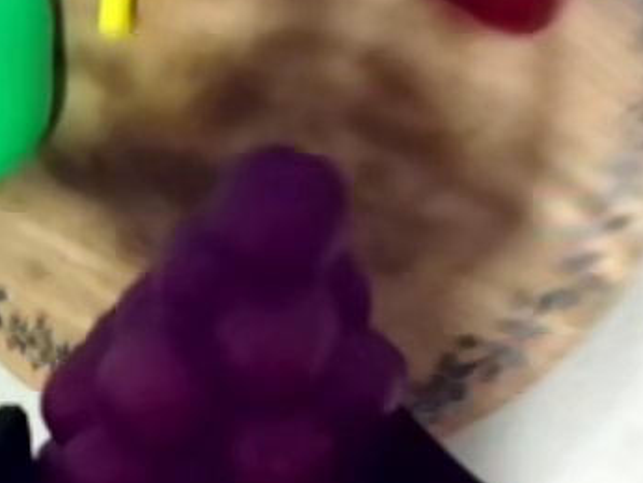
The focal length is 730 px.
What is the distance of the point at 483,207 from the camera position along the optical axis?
9.58 inches

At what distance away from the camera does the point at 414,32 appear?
232 mm

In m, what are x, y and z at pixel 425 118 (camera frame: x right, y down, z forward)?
(0.035, -0.041, 0.239)

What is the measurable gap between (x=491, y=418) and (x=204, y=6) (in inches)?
7.27

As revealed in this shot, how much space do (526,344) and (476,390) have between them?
2.5 cm

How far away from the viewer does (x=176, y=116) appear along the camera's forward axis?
0.250 metres

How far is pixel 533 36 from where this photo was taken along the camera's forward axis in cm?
22.5

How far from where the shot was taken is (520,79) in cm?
23.0

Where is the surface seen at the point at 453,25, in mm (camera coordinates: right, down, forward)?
(45, -71, 230)

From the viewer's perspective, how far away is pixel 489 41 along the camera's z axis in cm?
22.9

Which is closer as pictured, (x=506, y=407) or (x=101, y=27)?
(x=101, y=27)

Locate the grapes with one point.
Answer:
[237, 381]

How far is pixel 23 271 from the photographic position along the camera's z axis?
10.53 inches

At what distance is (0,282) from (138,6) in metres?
0.122

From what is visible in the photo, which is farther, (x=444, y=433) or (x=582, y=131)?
(x=444, y=433)

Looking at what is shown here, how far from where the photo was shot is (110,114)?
0.827 feet

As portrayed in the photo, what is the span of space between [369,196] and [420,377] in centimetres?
6.8

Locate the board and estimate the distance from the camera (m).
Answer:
(597, 267), 0.239 m

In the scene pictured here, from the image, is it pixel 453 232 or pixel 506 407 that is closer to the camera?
pixel 453 232
